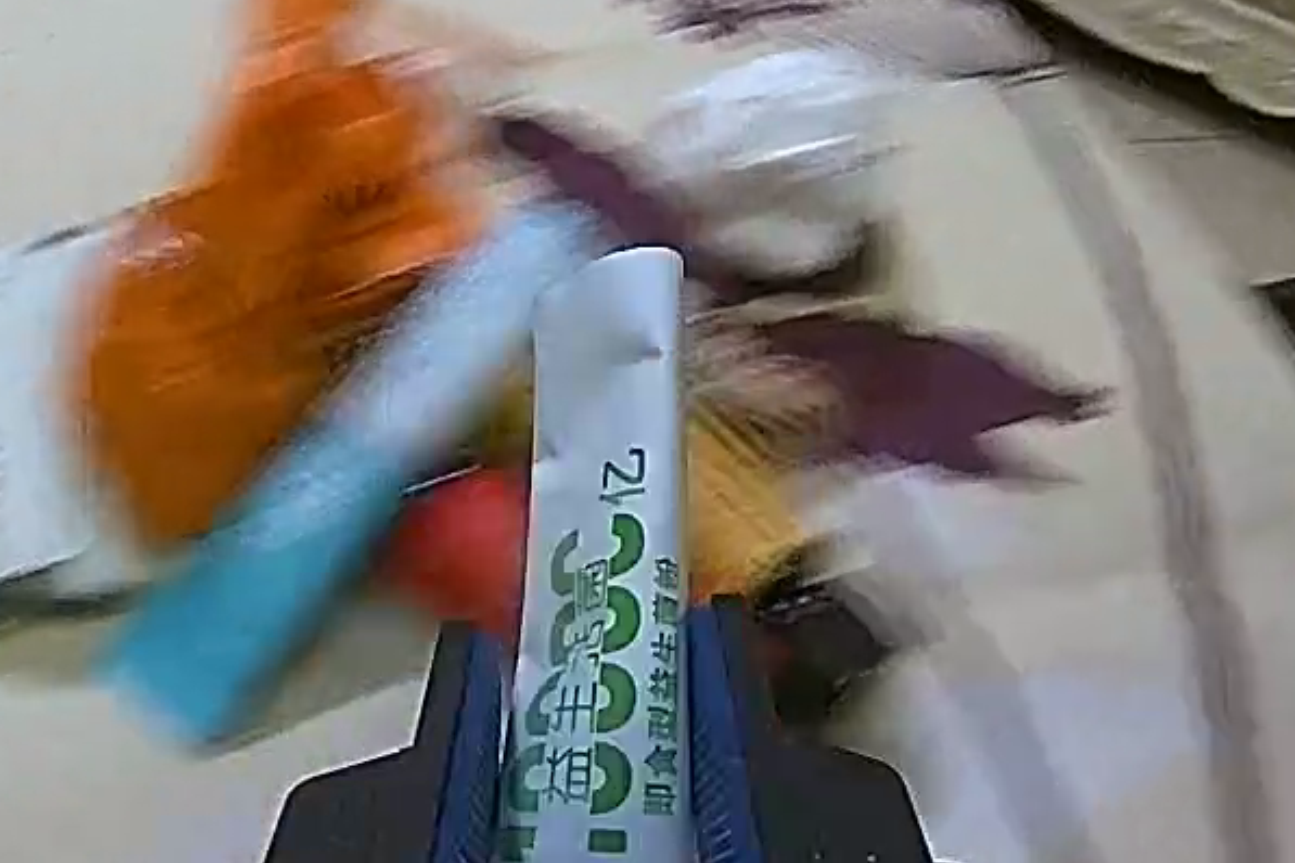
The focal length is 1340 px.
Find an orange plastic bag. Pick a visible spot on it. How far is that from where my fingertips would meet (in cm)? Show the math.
Where the fingertips would meet: at (586, 677), depth ≈ 13.1 cm
Orange plastic bag: at (241, 287), depth ≈ 19.1 cm
Ahead = object depth - fingertip depth = 19.1 - 13.1 = 6.0 cm
Right of the fingertips ≈ -5.1 cm
Down from the fingertips ≈ -4.1 cm
Straight-line distance = √(ahead² + right² + down²) = √(6.0² + (-5.1)² + (-4.1)²) = 8.9 cm
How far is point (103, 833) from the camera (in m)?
0.158
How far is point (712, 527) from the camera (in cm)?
18.2
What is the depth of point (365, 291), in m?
0.204
